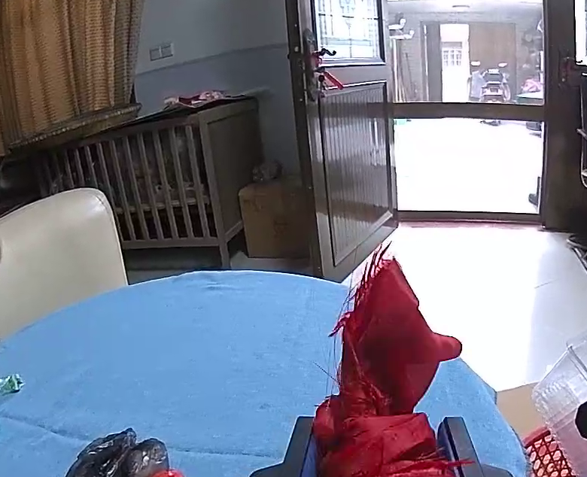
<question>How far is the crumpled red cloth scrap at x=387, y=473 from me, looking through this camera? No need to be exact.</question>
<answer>0.1 m</answer>
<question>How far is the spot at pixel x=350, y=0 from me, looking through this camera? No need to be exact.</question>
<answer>1.9 m</answer>
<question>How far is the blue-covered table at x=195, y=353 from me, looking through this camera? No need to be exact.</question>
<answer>0.6 m</answer>
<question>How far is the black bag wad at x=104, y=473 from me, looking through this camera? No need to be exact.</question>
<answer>0.3 m</answer>
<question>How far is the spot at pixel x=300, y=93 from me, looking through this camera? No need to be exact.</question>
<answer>1.7 m</answer>
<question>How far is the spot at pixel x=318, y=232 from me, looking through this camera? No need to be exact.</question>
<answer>1.9 m</answer>
